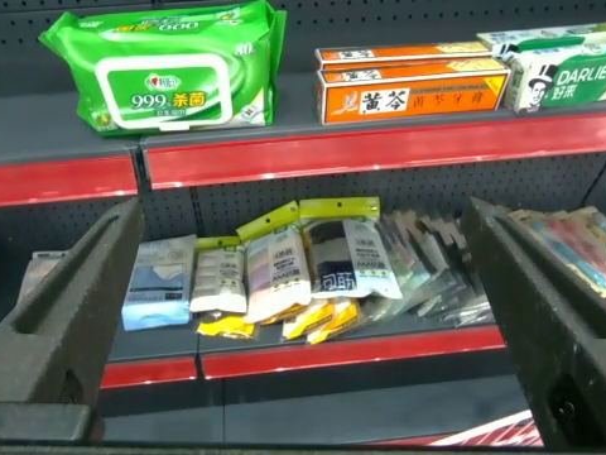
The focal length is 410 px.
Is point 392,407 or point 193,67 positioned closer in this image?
point 193,67

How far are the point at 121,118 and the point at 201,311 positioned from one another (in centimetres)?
43.5

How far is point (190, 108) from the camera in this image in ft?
1.271

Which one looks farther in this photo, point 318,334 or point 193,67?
point 318,334

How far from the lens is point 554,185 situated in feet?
3.178

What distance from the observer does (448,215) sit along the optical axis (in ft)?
3.055

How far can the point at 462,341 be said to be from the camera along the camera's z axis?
0.753 metres

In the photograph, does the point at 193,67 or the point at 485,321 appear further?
the point at 485,321

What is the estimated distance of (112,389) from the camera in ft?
3.309

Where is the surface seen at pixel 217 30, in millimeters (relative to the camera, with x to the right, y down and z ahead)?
(-74, -167, 354)

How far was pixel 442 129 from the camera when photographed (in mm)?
447

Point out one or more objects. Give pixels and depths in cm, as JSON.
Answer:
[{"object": "small packets", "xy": [283, 273], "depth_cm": 73.6}]

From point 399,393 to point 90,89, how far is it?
988mm

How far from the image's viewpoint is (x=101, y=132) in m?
0.408

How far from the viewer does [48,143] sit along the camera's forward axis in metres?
0.408

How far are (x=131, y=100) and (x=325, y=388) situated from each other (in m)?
0.891

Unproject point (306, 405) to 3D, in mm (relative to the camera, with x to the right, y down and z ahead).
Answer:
(2, 434, 1038)

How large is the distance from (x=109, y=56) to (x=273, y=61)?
143 mm
